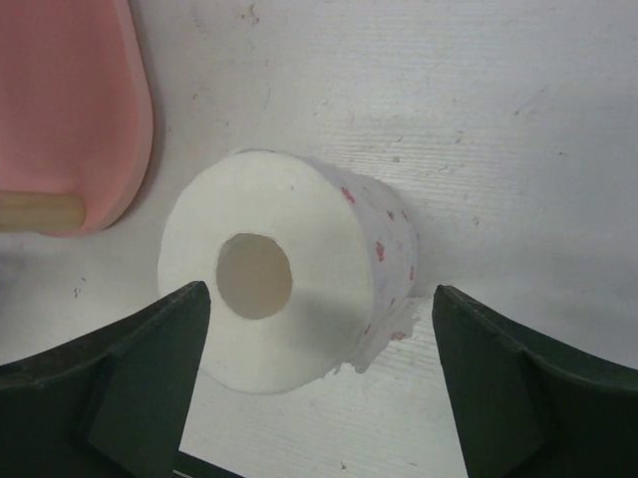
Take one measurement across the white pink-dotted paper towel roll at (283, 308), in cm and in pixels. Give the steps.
Real size ≈ 10.3 cm
Opposite edges: (275, 391), (298, 158)
Size in the image = √((298 - 275)² + (391 - 158)²) = 234 px
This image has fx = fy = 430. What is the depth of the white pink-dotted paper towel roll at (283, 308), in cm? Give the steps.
Distance = focal length · real size / size in the image = 430 · 10.3 / 234 = 18.9 cm
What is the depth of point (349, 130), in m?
0.294
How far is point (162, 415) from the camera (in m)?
0.107
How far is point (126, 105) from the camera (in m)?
0.327
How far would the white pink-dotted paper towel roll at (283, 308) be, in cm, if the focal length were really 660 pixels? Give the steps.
Distance = focal length · real size / size in the image = 660 · 10.3 / 234 = 29.1 cm
